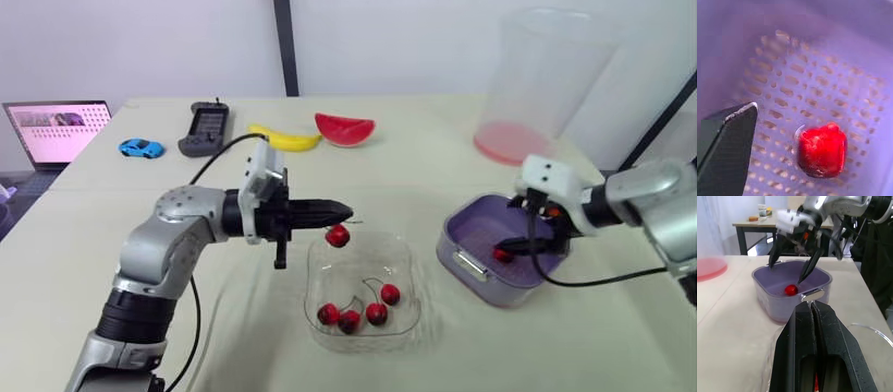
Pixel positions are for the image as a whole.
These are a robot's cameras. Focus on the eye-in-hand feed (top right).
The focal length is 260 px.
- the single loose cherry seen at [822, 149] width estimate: 31 mm
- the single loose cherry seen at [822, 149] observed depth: 150 mm
